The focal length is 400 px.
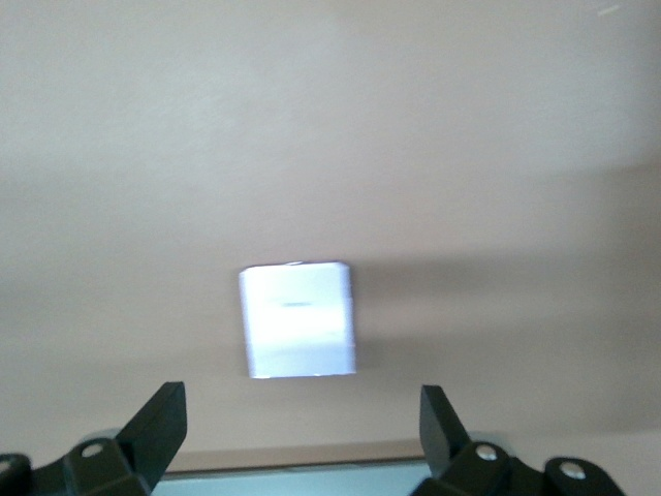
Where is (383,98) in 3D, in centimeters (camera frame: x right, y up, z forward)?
(3.6, 10.8, 28.5)

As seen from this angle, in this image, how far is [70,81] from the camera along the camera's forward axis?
0.280m

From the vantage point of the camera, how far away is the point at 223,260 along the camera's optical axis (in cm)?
29.8

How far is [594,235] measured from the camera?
0.983 feet

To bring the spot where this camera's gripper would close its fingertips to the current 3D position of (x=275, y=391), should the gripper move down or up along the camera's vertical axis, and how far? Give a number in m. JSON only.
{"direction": "down", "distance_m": 0.051}

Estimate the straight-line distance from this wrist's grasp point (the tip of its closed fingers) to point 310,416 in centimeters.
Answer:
16.8

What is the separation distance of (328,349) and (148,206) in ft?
0.562

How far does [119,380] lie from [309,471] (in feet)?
0.543

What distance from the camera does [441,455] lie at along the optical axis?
0.121m

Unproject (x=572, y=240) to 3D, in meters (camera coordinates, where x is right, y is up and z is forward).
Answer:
(0.181, 0.007, 0.300)

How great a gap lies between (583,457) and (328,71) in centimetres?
36.3

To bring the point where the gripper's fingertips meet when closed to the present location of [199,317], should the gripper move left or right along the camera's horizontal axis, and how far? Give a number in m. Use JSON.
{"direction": "left", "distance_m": 0.090}

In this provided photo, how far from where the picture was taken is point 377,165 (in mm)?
291

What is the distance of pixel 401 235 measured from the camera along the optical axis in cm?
29.8

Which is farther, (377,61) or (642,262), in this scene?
(642,262)

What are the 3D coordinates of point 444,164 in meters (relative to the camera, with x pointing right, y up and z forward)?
(0.081, 0.062, 0.292)

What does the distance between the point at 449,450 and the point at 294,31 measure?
27.3 cm

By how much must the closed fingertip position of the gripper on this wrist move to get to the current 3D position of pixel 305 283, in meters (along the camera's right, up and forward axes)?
(-0.010, 0.034, 0.135)

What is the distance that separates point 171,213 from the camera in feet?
0.960

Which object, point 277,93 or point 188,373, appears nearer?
point 277,93

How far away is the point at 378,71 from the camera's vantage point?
282 mm

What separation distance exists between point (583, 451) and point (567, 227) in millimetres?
184

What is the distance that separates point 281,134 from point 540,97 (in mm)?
189

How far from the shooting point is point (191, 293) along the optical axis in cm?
30.1
